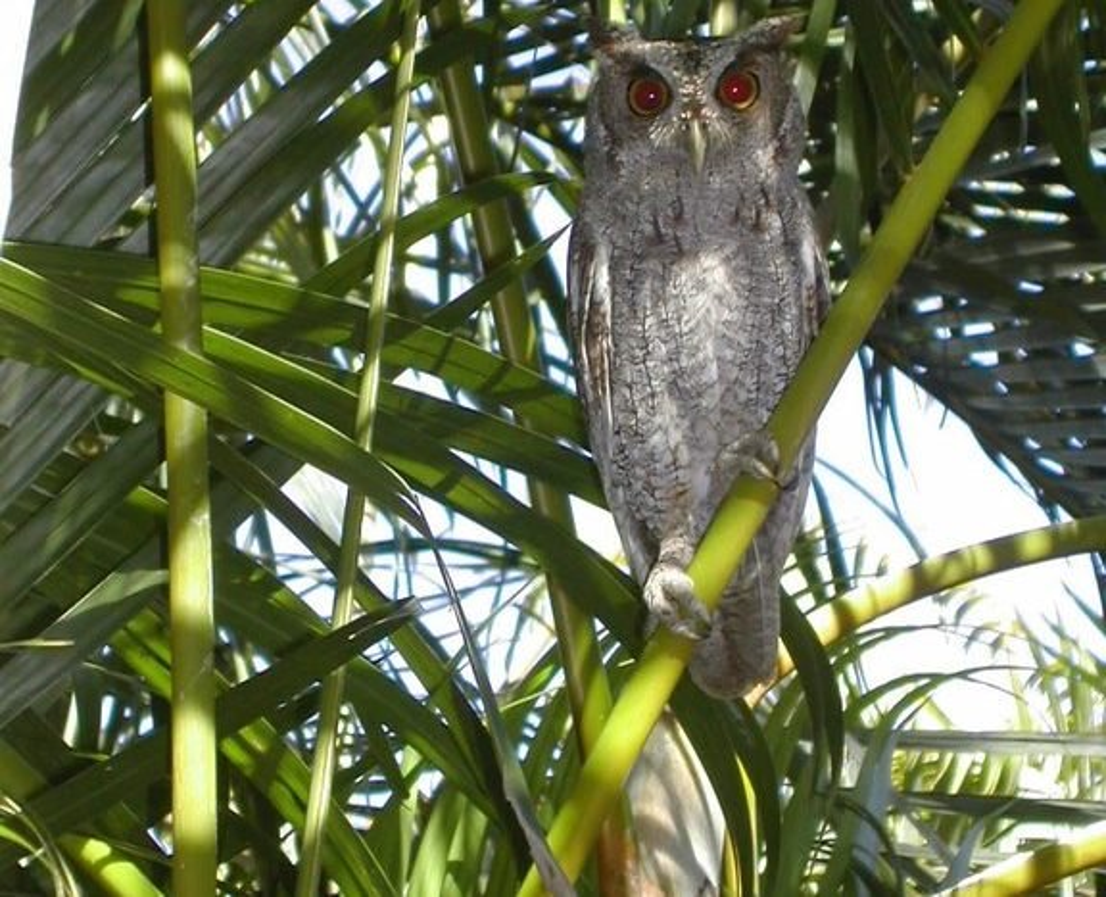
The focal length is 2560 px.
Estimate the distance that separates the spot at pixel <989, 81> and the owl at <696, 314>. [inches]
8 inches
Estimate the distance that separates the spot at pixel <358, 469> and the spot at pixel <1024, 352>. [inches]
15 inches
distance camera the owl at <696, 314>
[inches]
32 inches
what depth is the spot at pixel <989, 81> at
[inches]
24 inches
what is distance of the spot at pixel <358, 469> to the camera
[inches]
21 inches
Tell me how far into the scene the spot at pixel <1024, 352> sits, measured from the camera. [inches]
34 inches
